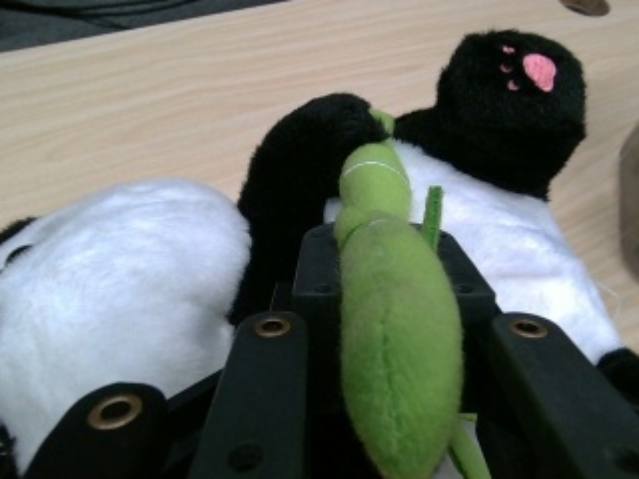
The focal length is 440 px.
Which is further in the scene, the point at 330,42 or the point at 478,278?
the point at 330,42

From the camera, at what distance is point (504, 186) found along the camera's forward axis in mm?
124

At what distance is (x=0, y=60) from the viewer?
30.9cm

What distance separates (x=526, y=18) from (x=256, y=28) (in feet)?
0.777

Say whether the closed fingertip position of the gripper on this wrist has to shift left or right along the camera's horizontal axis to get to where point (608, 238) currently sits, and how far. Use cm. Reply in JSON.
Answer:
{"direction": "right", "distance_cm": 15.9}

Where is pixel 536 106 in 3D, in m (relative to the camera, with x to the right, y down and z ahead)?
(0.052, -0.032, 0.102)

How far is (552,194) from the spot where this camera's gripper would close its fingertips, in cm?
20.7

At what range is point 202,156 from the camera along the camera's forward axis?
0.888ft

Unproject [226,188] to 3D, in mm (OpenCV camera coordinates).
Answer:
(-54, -30, 258)

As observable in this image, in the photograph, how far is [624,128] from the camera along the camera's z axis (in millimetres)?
304

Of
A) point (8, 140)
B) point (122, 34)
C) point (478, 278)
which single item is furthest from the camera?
point (122, 34)

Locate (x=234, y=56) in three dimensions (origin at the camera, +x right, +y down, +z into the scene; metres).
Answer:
(-0.063, -0.136, 0.324)

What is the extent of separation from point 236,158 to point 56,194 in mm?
103

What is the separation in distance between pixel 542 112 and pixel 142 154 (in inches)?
9.22

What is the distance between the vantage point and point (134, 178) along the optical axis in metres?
0.260

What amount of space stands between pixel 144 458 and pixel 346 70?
0.311m

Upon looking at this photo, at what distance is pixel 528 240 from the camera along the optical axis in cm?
9.7

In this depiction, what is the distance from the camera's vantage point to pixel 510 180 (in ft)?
0.403

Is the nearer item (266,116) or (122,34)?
(266,116)

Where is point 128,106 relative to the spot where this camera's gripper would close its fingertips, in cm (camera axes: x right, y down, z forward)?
(-14.1, -9.5, 17.8)

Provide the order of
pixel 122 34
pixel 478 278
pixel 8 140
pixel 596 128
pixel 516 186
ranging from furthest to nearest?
pixel 122 34
pixel 596 128
pixel 8 140
pixel 516 186
pixel 478 278

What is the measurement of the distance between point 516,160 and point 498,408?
7.1 cm

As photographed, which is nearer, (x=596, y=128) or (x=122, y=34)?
(x=596, y=128)

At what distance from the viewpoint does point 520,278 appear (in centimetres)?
9.2

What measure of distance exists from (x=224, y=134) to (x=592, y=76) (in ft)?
0.957

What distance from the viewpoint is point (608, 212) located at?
10.34 inches

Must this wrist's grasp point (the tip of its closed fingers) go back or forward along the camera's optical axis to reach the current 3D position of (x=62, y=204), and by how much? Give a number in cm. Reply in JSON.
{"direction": "forward", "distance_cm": 13.5}
